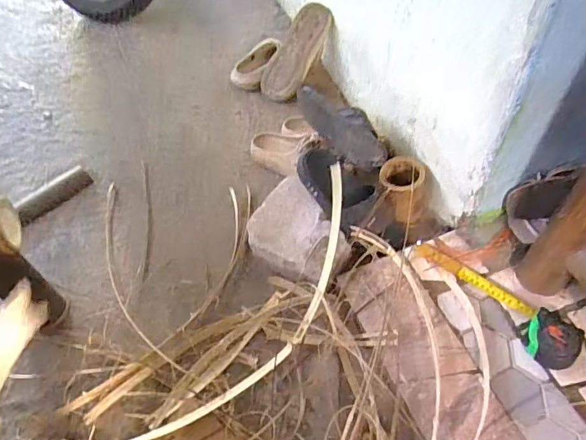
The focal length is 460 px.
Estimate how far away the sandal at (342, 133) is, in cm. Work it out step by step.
Endpoints: (307, 86), (378, 168)
Real size ~ 22.6 cm
Size in pixels = sqrt((378 - 307)**2 + (168 - 86)**2) = 108 px
Depth = focal length * real size / size in pixels = 460 * 22.6 / 108 = 96.3 cm
